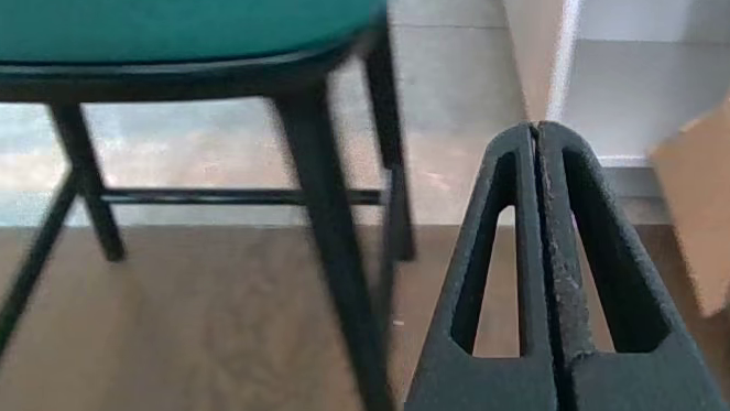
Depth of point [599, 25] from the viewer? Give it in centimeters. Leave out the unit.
118.8
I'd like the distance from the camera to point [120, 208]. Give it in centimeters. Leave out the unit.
110.9
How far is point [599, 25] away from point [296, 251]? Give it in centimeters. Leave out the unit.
64.8
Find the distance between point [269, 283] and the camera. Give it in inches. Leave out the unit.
39.0
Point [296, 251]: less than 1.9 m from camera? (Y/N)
Y.
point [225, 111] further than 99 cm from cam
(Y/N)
Y.
